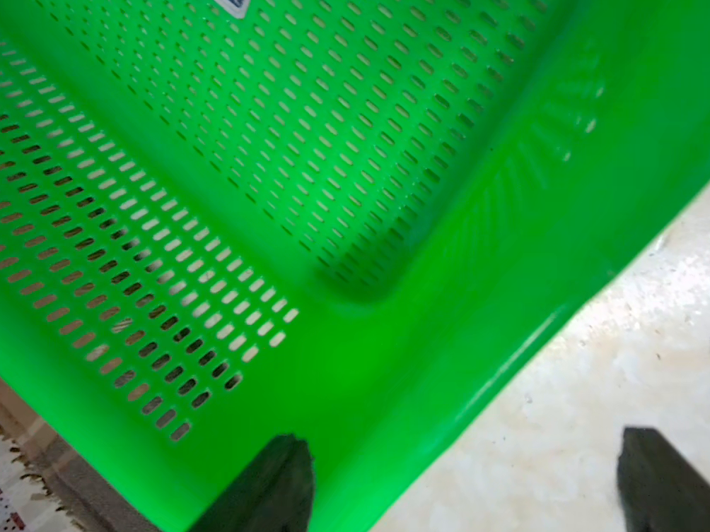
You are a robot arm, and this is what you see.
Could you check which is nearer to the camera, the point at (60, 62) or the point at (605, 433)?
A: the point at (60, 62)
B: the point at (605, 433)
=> B
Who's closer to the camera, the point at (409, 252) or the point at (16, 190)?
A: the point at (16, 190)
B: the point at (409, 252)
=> B
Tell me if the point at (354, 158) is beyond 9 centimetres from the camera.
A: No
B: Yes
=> B
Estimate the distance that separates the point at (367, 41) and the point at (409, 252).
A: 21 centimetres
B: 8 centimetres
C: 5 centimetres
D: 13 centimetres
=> B
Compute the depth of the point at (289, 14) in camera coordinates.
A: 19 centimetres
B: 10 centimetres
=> A
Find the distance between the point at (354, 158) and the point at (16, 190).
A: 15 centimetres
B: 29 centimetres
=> A
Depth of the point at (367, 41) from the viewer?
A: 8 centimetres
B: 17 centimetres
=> B
